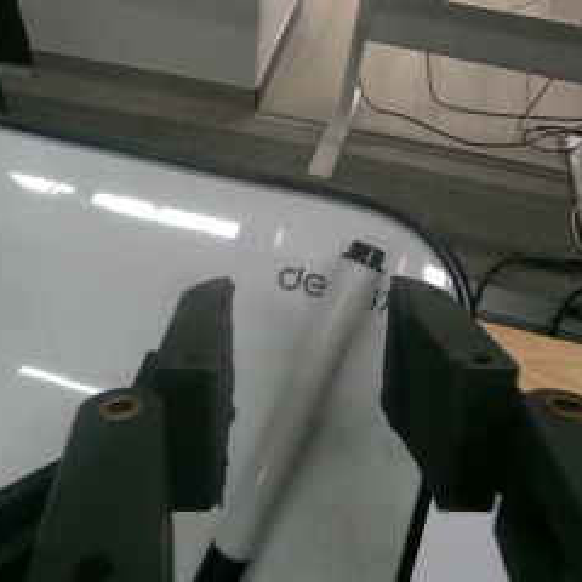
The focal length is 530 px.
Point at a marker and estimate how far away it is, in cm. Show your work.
Location: (352, 287)
Opposite edges: (273, 408), (312, 426)
Apparent span = sqrt((312 - 273)^2 + (426 - 408)^2) = 43 px
True span ≈ 1.0 cm
Depth = focal length * true span / apparent span = 530 * 1.0 / 43 = 12.3 cm
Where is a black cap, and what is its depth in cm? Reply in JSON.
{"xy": [362, 253], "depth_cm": 12.0}
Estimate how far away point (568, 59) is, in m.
1.418
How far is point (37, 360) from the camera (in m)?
0.132
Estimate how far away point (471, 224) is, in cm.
143.9
